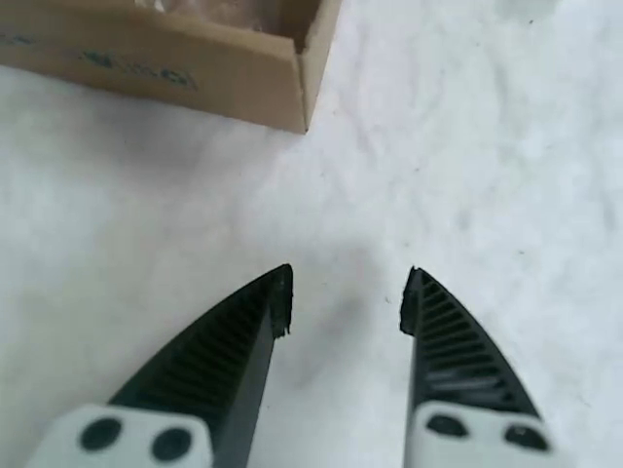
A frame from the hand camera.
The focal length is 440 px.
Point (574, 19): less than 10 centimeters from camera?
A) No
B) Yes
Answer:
A)
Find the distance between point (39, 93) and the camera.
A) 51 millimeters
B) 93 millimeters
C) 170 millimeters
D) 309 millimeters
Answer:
C)
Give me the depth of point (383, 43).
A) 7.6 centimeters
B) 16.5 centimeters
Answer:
B)
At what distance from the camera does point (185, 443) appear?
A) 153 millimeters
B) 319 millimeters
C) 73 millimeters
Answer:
C)
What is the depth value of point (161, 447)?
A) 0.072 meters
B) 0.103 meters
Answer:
A)
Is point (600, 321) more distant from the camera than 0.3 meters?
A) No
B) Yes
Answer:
A)
